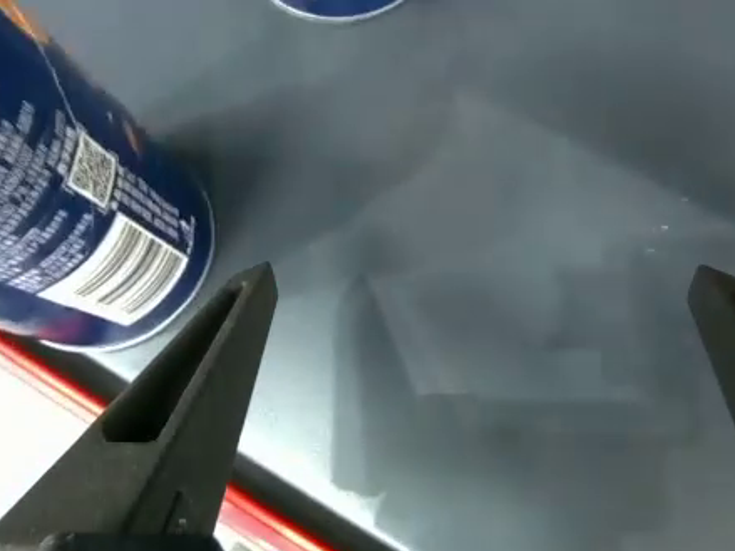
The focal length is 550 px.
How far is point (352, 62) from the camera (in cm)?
18.1
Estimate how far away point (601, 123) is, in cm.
17.5
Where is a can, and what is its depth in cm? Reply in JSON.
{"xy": [59, 218], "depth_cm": 11.9}
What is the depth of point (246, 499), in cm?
15.3
